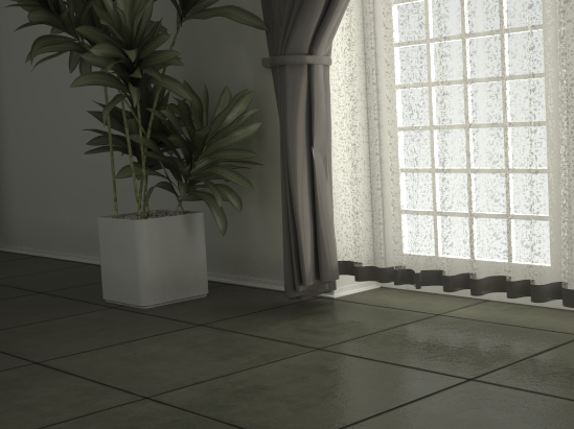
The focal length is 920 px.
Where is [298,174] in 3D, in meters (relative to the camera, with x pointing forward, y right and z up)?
(3.32, 0.04, 0.14)

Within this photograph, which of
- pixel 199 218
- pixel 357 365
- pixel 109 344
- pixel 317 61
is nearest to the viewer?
pixel 357 365

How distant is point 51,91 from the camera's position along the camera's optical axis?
17.4ft

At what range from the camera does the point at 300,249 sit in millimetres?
3306

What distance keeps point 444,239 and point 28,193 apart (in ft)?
10.7

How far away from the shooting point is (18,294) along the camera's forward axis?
4212 millimetres

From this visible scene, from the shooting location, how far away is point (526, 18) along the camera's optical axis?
287 centimetres

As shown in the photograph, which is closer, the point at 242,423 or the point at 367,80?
the point at 242,423

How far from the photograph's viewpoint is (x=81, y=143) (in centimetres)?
510

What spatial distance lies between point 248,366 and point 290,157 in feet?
2.94

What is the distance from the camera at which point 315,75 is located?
333cm

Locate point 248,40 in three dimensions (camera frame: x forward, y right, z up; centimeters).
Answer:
(395, -16, 75)

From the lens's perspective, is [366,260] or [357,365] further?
[366,260]

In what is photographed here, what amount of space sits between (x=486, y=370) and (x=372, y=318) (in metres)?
0.79

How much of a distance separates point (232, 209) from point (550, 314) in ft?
5.20

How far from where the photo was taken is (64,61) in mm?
5150

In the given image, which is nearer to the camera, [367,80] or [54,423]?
[54,423]

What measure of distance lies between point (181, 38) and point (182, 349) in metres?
1.83

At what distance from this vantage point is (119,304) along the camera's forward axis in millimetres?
3826

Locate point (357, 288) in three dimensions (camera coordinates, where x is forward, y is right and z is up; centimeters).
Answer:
(379, 29, -30)

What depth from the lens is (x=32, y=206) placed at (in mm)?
5603

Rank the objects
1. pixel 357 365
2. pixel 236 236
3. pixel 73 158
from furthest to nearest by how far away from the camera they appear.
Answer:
1. pixel 73 158
2. pixel 236 236
3. pixel 357 365

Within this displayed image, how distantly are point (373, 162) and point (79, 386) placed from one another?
1.36 m
